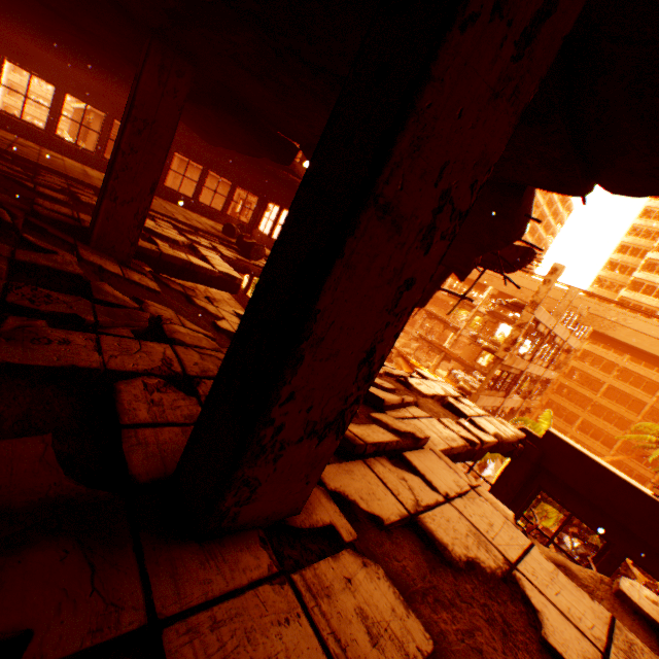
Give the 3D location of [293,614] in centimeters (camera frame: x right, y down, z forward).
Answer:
(-14, 116, 134)

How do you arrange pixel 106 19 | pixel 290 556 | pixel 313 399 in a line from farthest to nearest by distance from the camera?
1. pixel 106 19
2. pixel 290 556
3. pixel 313 399

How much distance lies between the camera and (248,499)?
4.89ft

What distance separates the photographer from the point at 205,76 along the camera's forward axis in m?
5.09

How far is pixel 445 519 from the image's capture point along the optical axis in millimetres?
2412

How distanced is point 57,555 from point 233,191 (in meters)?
16.3

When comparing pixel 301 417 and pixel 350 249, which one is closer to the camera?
pixel 350 249

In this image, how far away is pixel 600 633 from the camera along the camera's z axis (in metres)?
2.07

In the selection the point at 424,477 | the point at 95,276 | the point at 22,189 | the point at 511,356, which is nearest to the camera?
the point at 424,477

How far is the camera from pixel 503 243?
4344 mm

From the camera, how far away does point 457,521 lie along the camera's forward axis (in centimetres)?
246

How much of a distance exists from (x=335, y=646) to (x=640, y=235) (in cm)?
7176

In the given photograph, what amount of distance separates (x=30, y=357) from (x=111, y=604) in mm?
1620

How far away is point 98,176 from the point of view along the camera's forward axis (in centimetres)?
1072

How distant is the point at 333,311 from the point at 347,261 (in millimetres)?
197

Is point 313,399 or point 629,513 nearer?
point 313,399

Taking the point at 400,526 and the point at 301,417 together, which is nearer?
the point at 301,417

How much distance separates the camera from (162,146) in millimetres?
4793

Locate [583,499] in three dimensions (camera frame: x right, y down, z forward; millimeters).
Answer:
(4778, 3208, 6203)

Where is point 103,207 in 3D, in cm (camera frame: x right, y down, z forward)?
(-324, -175, 473)

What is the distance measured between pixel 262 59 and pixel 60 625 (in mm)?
4490

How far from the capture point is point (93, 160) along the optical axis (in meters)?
12.0

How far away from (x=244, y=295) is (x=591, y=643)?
619 inches
